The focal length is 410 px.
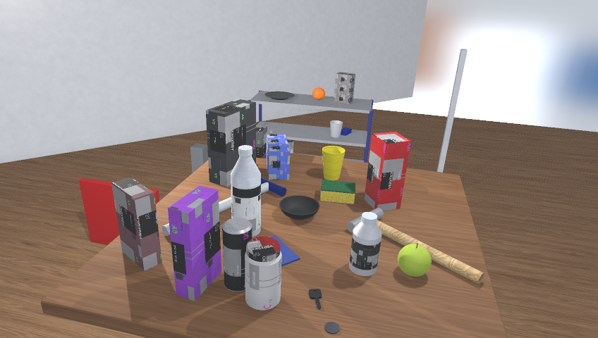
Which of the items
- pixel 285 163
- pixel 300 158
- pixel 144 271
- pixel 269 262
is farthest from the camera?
pixel 300 158

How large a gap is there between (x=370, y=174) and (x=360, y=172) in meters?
0.213

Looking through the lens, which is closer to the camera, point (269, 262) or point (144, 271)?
point (269, 262)

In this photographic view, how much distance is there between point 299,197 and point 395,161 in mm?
260

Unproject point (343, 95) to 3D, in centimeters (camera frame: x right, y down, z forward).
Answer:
(25.2, -42.1, 234.6)

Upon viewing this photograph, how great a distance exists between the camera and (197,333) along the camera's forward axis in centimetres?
67.3

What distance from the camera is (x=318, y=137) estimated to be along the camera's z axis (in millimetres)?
2400

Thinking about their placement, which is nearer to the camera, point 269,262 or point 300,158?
point 269,262

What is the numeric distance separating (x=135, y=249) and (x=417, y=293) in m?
0.556

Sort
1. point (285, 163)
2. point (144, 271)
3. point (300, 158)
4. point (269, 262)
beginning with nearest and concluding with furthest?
point (269, 262) < point (144, 271) < point (285, 163) < point (300, 158)

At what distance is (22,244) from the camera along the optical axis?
2340 millimetres

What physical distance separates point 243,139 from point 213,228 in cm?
47.2

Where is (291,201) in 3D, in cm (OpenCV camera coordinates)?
(-1.9, 8.5, 106.4)

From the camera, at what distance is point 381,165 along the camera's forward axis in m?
1.019

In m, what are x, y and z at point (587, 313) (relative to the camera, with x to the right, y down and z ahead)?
(1.424, 0.711, 2.025)

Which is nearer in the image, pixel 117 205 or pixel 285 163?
pixel 117 205

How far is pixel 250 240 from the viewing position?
2.339 ft

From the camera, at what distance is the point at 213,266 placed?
2.565ft

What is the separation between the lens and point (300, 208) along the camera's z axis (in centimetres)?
105.8

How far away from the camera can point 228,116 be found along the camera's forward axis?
1.094m

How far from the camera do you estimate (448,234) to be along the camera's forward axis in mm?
981

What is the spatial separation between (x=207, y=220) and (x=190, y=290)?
0.129 m

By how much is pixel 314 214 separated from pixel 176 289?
38.4cm
